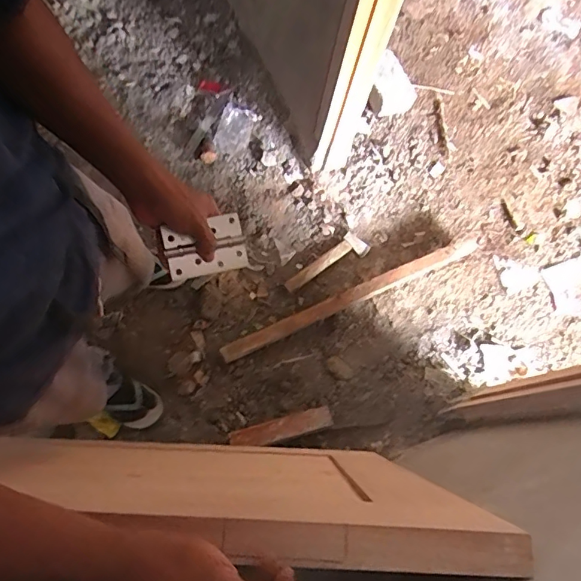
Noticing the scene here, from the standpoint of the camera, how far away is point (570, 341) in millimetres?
1459

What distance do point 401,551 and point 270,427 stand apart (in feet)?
2.93

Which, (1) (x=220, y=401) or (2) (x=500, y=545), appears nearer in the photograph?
(2) (x=500, y=545)

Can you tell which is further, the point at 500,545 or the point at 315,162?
the point at 315,162

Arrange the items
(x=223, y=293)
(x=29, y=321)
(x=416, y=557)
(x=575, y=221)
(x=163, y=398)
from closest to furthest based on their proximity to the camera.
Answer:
(x=416, y=557) < (x=29, y=321) < (x=163, y=398) < (x=223, y=293) < (x=575, y=221)

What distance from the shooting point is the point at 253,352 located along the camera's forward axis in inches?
53.24

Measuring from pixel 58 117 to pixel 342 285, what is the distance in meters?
1.07

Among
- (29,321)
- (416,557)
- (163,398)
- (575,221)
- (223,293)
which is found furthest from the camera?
(575,221)

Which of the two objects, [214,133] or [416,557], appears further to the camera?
[214,133]

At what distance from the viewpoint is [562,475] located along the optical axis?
1.972ft

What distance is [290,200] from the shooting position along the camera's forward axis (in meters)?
1.49

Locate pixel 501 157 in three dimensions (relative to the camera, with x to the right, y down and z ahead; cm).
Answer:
(73.7, -46.5, 166.6)

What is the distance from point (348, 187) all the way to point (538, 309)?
708 millimetres

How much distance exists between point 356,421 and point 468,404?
1.031 feet

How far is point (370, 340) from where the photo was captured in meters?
1.41

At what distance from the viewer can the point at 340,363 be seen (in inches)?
54.40

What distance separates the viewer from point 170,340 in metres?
1.33

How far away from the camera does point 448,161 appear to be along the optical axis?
1608mm

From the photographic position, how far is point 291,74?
1.38 m

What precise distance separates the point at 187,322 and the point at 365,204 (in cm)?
66.3

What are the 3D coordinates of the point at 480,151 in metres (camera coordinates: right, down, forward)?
(0.645, -0.472, 1.624)

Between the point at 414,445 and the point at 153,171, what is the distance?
1.04 metres

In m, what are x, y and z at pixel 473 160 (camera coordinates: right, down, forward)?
(0.621, -0.442, 1.620)
